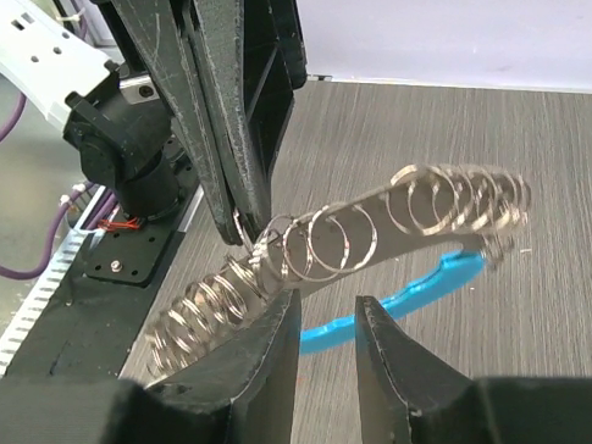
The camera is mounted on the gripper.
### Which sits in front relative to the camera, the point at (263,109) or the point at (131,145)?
point at (263,109)

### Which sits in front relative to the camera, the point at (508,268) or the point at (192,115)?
point at (192,115)

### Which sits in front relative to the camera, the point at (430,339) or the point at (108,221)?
point at (430,339)

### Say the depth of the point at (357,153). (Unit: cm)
53.7

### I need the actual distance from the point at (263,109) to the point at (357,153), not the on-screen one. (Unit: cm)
35.3

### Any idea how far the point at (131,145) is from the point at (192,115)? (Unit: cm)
28.3

